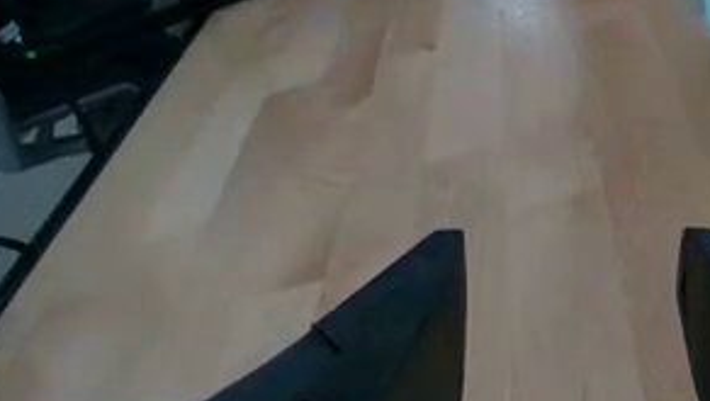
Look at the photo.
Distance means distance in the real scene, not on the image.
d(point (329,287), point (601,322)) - 13 centimeters
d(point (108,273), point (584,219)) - 26 centimeters
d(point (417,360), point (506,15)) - 44 centimeters
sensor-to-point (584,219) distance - 31 centimeters
